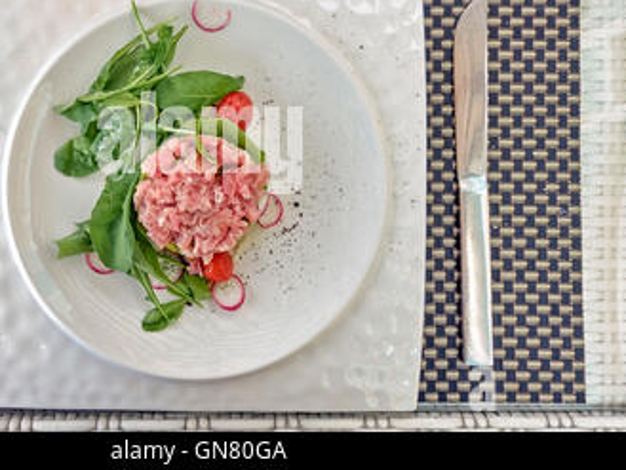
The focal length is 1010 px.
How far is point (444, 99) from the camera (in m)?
0.661
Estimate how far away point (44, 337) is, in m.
0.643
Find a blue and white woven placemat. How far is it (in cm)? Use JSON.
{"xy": [514, 145], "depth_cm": 66.1}
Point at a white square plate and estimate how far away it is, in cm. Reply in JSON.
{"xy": [324, 362], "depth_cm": 63.9}
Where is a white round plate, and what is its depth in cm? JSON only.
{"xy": [271, 257], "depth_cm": 64.8}
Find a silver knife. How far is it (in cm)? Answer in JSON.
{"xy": [472, 177], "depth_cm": 64.8}
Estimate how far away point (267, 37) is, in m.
0.642
